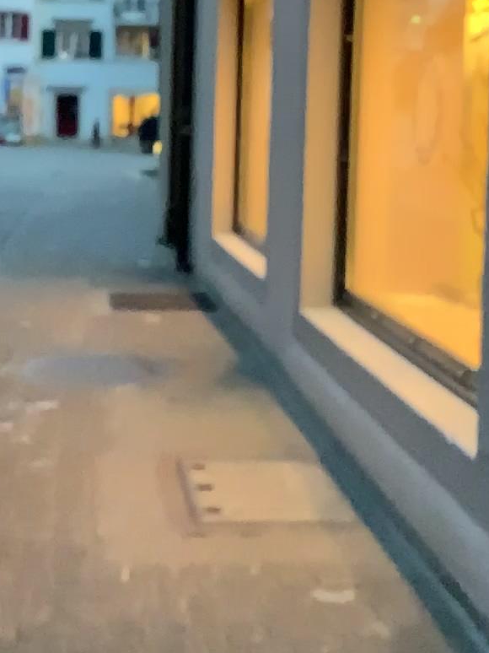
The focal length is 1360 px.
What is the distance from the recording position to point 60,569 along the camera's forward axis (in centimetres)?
347

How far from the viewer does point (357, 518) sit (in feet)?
13.1

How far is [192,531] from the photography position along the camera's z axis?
3770mm

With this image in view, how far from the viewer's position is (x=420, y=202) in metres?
4.53

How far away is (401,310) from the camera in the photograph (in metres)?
4.68
